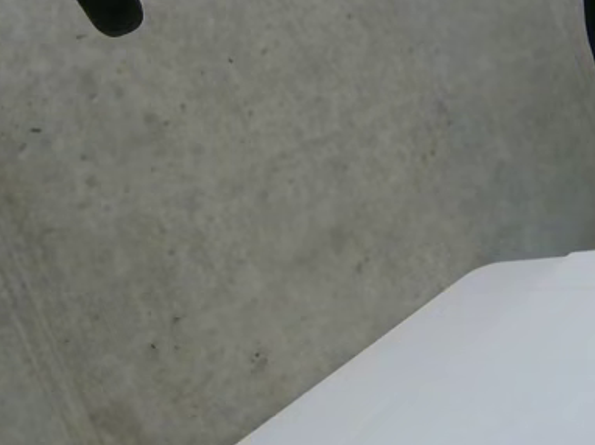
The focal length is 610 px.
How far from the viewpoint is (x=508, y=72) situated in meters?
1.13

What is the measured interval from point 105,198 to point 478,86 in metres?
0.70

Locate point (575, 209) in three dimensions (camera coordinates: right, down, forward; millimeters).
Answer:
(564, -26, 1196)

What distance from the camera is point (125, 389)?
694 mm

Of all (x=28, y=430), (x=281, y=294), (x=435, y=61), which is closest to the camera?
(x=28, y=430)

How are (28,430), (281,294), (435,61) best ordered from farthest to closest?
(435,61), (281,294), (28,430)

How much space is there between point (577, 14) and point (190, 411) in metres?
1.16

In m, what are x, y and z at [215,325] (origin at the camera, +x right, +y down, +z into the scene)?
(-0.096, 0.123, 0.758)

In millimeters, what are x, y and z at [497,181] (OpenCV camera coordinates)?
(361, -74, 1073)

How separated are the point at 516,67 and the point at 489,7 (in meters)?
0.13

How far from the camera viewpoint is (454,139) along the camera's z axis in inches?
40.32

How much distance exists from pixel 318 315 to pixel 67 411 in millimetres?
324

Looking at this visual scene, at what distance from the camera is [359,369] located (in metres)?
0.80

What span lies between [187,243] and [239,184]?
0.339 feet

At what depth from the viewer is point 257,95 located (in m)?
0.82

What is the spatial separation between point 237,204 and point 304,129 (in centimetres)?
15.3

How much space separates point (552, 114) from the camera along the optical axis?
3.917 feet

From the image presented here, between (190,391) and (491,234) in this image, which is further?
(491,234)

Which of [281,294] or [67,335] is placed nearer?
[67,335]

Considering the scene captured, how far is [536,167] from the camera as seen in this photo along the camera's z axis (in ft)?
3.75

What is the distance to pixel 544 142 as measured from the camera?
3.834 ft

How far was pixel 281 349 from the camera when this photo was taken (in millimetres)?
801
